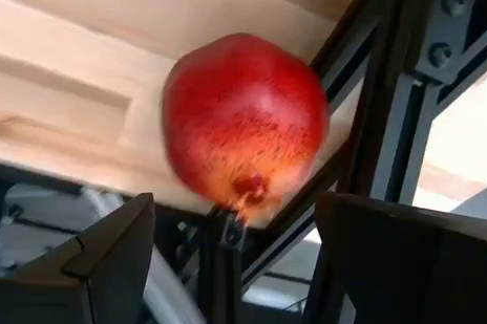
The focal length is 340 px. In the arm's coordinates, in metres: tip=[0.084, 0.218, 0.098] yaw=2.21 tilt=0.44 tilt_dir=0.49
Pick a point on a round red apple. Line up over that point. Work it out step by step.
Round red apple: pixel (245, 125)
Going straight down, the gripper lands at: (238, 130)
Offset right in the picture: about 0.003 m
Offset up in the picture: about 0.000 m
Picture right, in the arm's axes = (cos(yaw), sin(yaw)) = (cos(2.21), sin(2.21)) = (-0.597, 0.803)
Picture up, in the arm's axes = (-sin(yaw), cos(yaw)) = (-0.803, -0.597)
Move = offset right * picture right + offset up * picture up = 0.003 * (-0.597, 0.803) + 0.000 * (-0.803, -0.597) = (-0.002, 0.002) m
Target = tip + move = (0.084, 0.218) + (-0.002, 0.002) = (0.082, 0.220) m
Length of the move = sqrt((-0.002)^2 + 0.002^2) = 0.003 m
Lined up already (within 0.02 m)? 0.003 < 0.02, so yes
